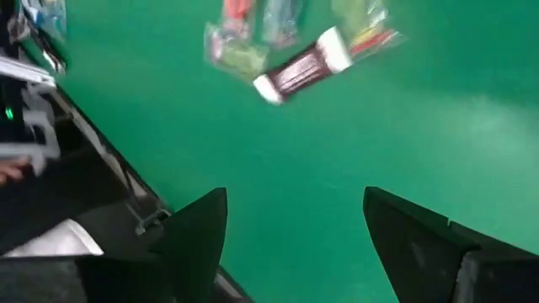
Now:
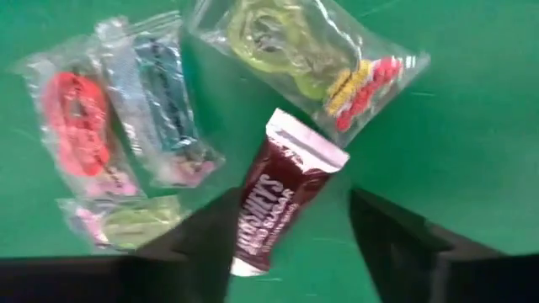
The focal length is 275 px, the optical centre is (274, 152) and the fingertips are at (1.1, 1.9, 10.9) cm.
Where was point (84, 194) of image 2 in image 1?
[223, 26]
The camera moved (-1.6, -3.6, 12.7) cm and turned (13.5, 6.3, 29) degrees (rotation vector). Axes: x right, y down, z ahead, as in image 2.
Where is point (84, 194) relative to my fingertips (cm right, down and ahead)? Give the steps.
In image 1: (223, 26)
Lens distortion: small
With the camera's turn undone = (223, 26) rotated by (-13.5, -6.3, -29) degrees = (158, 138)
Disparity in x = 158 - 84 = 74 px
Pixels from centre = 158 - 274 = -116 px
Depth = (focal length * move right - pixels from centre * move ahead) / disparity = (275 * (-1.6) - (-116) * 12.7) / 74 = (-440 - (-1473.2)) / 74 = 1033.2 / 74 = 14.0 cm
Right of the camera = (x - centre x) * depth / focal length = (84 - 274) * 14.0 / 275 = -9.7 cm
Down from the camera = (y - centre y) * depth / focal length = (194 - 152) * 14.0 / 275 = 2.1 cm
From the fingertips = (right, down, depth) - fingertips = (-9.7, 2.1, 14.0) - (1.1, 1.9, 10.9) = (-10.8, 0.2, 3.1) cm
Between the fingers? no
